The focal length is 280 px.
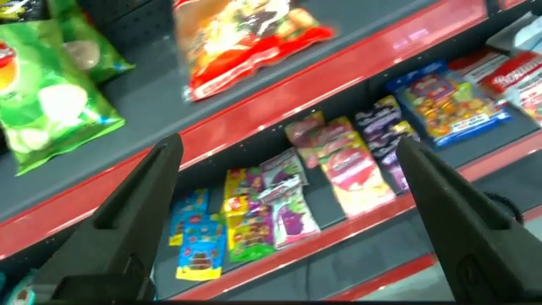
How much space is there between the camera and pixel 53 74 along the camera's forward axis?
33.4 cm

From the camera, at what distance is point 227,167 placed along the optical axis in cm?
78.2

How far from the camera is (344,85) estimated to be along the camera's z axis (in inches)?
11.64

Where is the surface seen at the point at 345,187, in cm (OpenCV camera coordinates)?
(17.0, 6.6, 62.4)

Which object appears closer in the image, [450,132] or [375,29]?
[375,29]

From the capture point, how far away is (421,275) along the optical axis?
0.879 metres

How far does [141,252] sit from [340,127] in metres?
0.686

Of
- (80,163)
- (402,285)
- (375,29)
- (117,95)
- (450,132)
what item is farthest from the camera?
(402,285)

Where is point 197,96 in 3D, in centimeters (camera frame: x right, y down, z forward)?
(-8.3, -7.2, 32.2)

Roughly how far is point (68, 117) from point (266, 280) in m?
0.799

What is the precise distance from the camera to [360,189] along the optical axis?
61.1 centimetres

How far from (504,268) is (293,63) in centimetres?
26.3

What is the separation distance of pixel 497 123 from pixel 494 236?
0.681m

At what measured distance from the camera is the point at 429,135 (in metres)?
0.618

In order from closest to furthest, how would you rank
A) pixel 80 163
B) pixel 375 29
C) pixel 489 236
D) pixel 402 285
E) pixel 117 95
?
pixel 489 236, pixel 375 29, pixel 80 163, pixel 117 95, pixel 402 285

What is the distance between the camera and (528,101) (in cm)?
59.3

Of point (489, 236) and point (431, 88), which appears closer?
point (489, 236)

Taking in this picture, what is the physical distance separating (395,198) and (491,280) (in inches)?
22.34

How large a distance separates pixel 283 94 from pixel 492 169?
1.825 feet

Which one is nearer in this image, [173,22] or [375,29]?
[375,29]

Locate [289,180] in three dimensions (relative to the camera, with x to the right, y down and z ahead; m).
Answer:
(0.047, 0.052, 0.666)

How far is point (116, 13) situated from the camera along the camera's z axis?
46.7cm

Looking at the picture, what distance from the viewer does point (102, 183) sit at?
315mm
